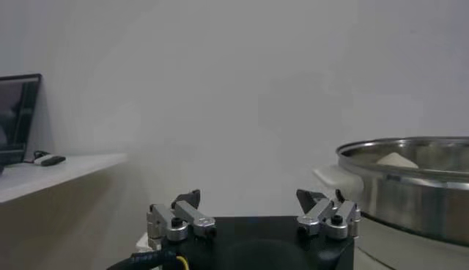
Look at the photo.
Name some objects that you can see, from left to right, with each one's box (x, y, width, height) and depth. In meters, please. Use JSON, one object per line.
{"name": "black monitor", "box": [0, 74, 42, 91], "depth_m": 0.665}
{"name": "silver metal pot", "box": [314, 137, 155, 109], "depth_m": 0.241}
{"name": "white electric cooker", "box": [354, 218, 115, 52], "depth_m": 0.295}
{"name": "white food piece", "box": [377, 153, 41, 16], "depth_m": 0.419}

